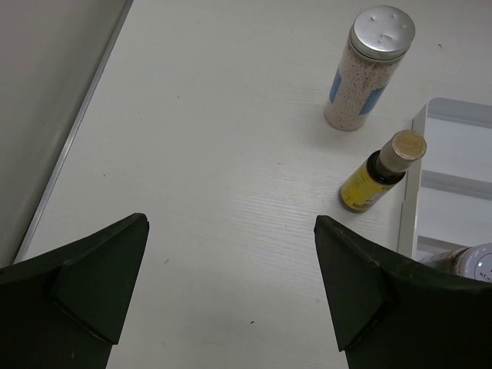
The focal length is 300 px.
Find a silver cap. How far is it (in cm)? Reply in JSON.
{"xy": [383, 30], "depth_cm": 28.3}
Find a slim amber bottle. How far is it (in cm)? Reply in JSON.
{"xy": [387, 165], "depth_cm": 25.8}
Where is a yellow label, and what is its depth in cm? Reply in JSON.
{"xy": [361, 191], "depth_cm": 31.7}
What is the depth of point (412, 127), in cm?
40.6
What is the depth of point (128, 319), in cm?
35.9
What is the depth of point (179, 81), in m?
0.459
